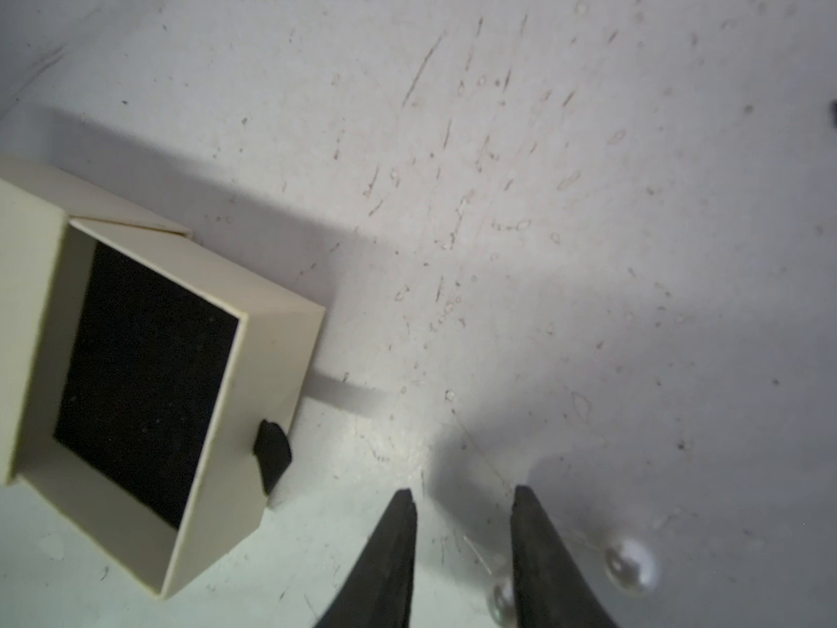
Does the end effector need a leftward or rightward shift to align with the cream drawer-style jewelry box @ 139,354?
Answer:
Left.
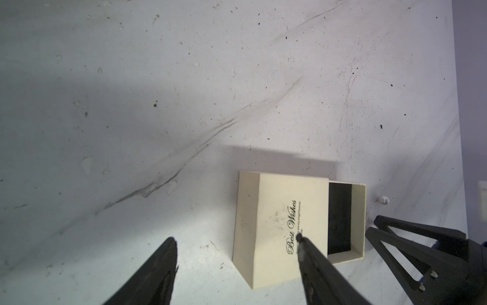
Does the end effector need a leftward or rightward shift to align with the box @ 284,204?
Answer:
Right.
